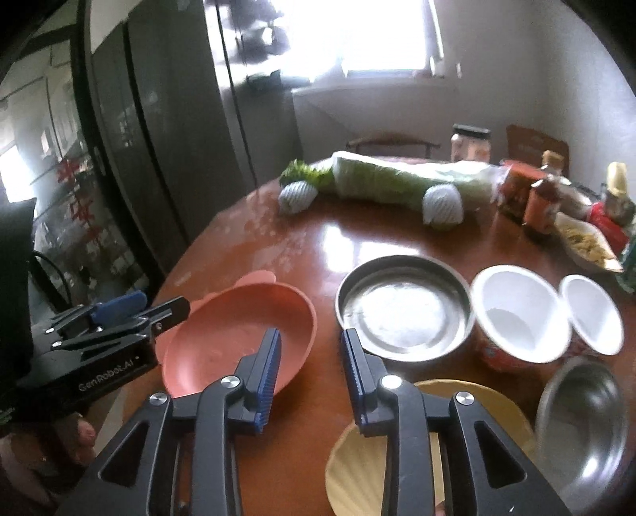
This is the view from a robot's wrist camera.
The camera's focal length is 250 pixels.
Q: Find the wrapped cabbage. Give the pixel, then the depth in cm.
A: (402, 178), 35 centimetres
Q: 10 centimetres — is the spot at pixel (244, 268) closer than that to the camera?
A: No
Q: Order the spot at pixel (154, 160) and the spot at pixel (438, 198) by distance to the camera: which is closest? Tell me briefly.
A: The closer one is the spot at pixel (438, 198).
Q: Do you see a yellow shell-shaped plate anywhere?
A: Yes
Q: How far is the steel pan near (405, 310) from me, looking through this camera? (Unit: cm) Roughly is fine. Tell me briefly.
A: About 24 centimetres.
